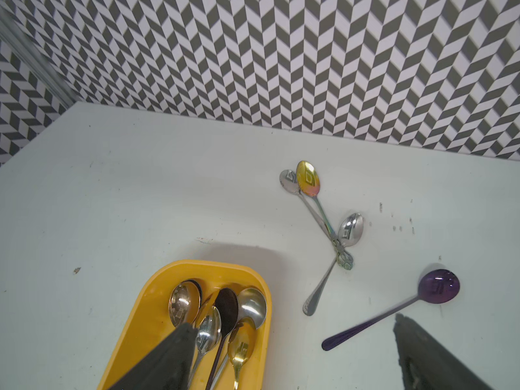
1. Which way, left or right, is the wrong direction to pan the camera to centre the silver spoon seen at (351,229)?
Left
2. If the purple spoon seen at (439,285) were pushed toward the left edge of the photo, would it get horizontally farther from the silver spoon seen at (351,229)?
No
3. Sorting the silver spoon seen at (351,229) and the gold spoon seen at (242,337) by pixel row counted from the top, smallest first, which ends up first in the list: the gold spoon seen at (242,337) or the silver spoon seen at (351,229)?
The silver spoon
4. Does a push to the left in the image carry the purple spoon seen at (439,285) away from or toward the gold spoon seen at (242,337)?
Toward
